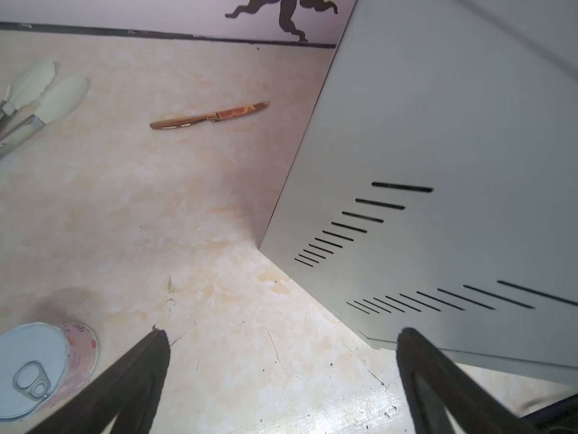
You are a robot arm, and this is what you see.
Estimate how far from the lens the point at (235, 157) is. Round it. Approximately 41 centimeters
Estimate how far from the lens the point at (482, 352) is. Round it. Approximately 19 centimeters
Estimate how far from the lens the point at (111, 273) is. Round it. Approximately 31 centimeters
